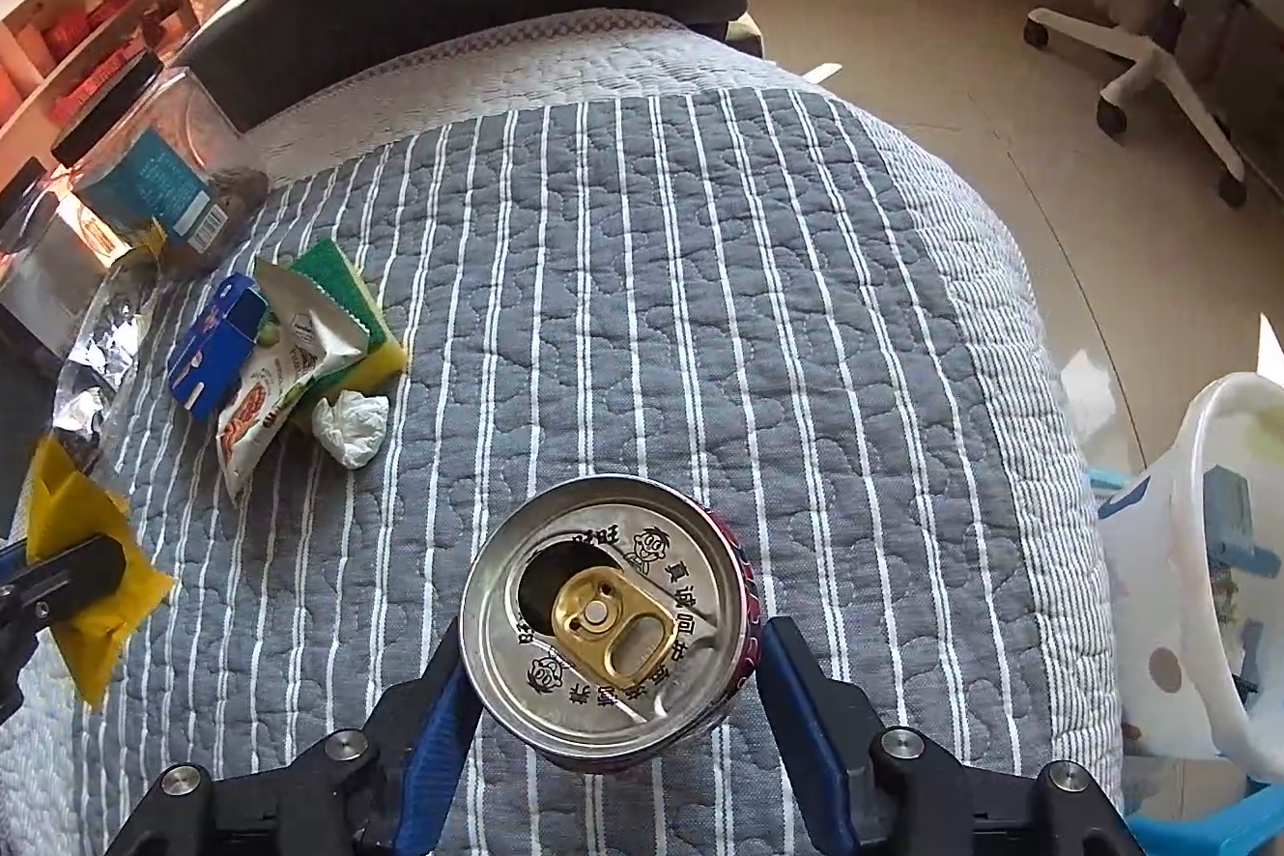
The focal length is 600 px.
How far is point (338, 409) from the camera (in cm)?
24.0
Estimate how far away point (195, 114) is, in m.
0.25
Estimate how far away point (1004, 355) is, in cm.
21.8
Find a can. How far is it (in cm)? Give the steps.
Pixel: (613, 603)
Edge pixels: (475, 688), (739, 551)
Apparent span = sqrt((739 - 475)^2 + (688 - 551)^2) = 297 px
True span ≈ 5.1 cm
Distance = focal length * true span / apparent span = 600 * 5.1 / 297 = 10.3 cm
